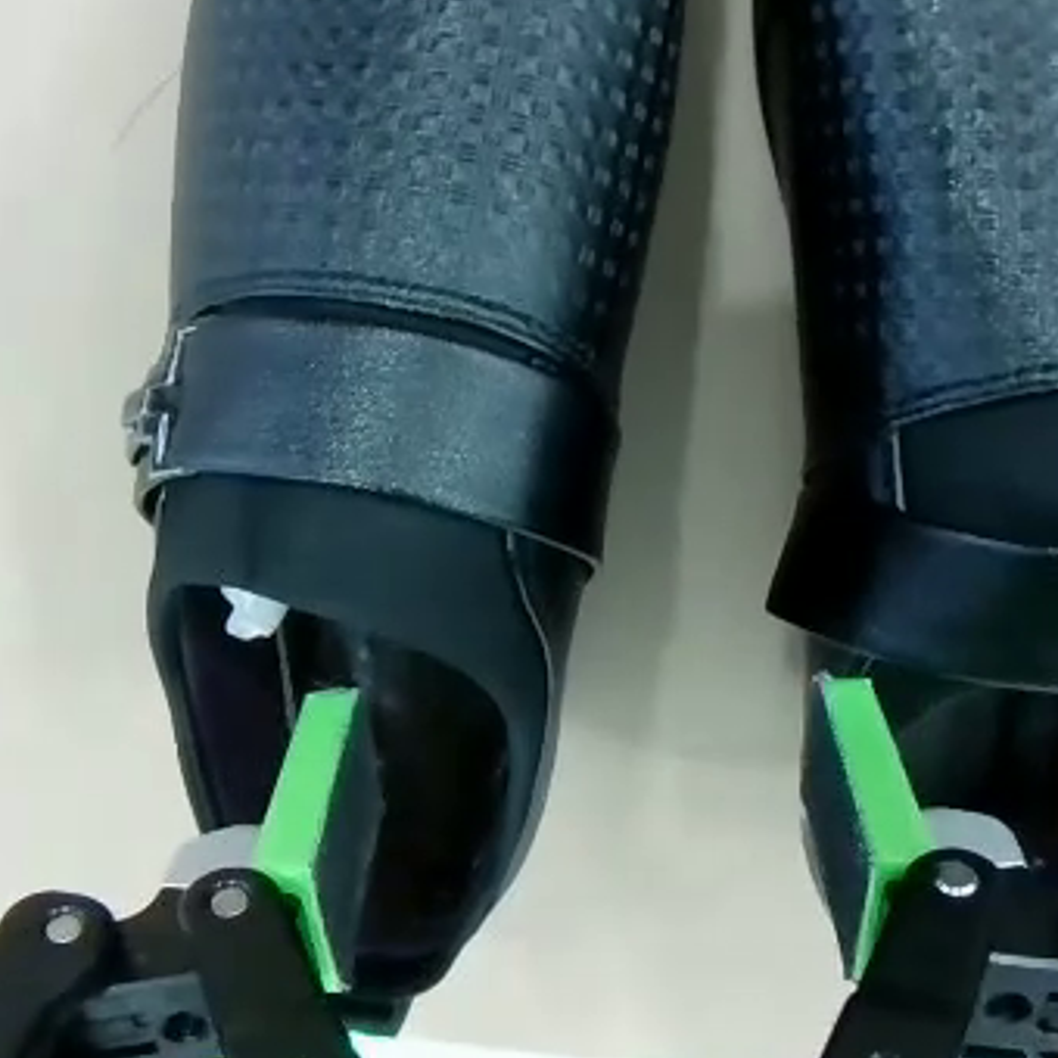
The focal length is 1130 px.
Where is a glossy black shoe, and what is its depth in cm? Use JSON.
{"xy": [434, 29], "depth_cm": 15.1}
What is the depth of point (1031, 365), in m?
0.15
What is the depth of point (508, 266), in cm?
15.2
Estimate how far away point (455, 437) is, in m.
0.15
